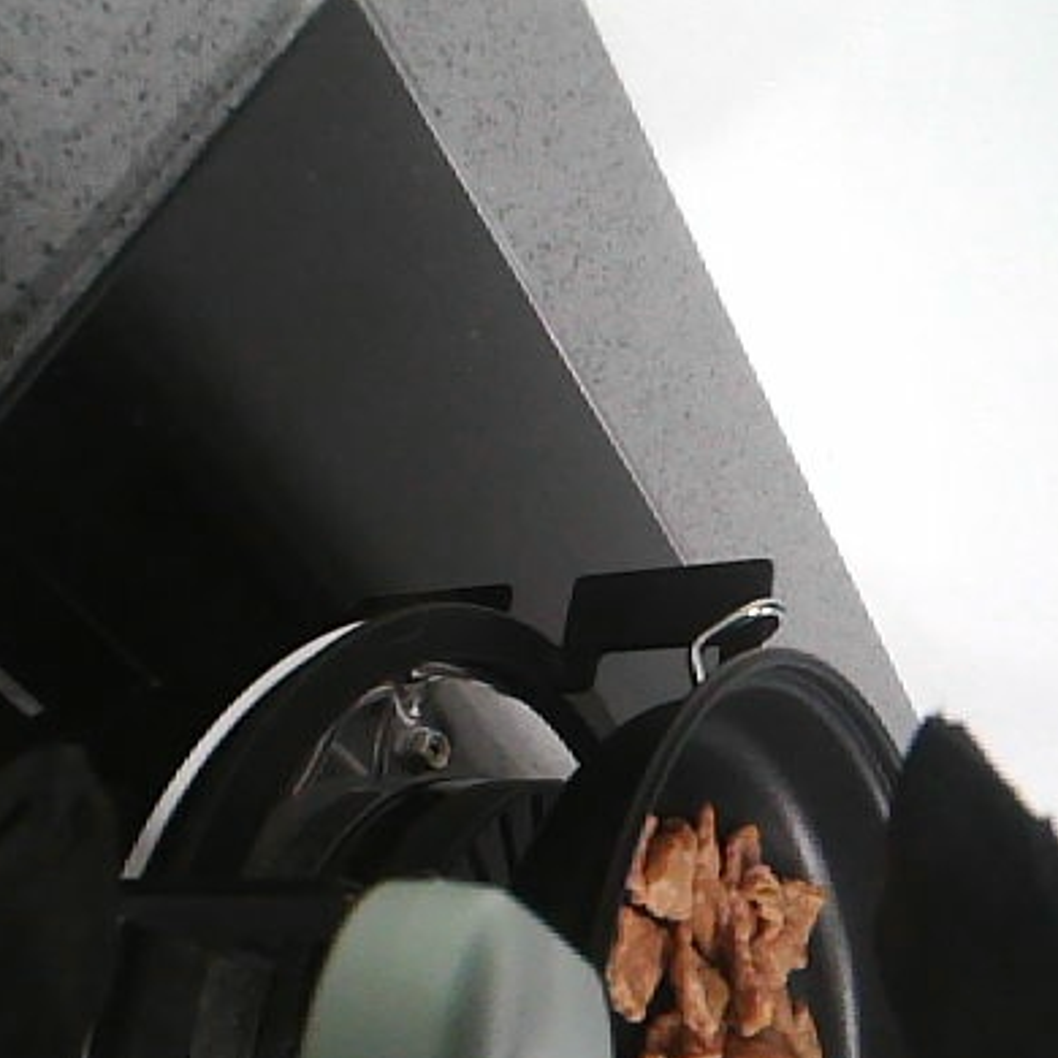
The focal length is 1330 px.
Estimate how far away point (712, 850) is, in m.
0.241
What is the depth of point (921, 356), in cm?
43.5
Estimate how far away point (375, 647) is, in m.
0.250
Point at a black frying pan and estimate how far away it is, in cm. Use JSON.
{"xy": [774, 741], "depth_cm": 26.1}
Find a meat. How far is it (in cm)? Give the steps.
Position in the image: (636, 958)
Edge pixels: (624, 1016), (647, 918)
Apparent size = sqrt((647 - 624)^2 + (1016 - 918)^2) = 101 px
Physical size: about 1.6 cm
Distance = focal length * physical size / apparent size = 1330 * 1.6 / 101 = 21.1 cm
